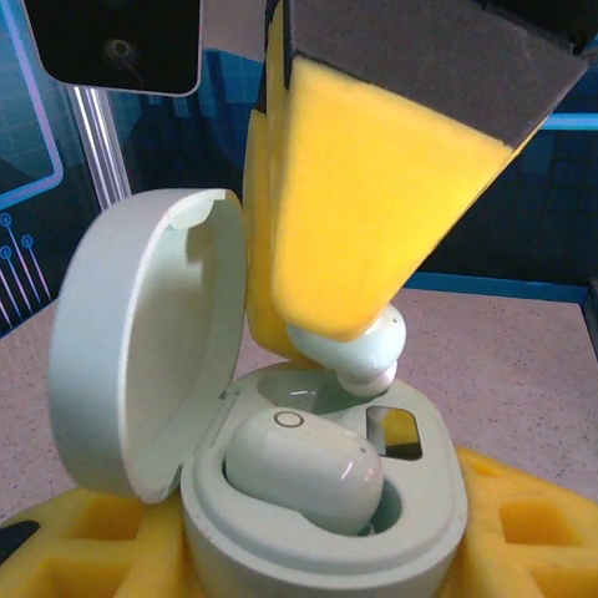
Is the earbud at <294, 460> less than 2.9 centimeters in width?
Yes.
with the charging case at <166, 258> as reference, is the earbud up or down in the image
Down.
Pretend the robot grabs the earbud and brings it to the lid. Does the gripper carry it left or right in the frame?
Left.
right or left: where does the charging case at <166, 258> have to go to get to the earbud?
Right.
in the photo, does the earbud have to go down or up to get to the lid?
Up.
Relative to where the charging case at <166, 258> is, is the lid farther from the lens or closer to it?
Closer.
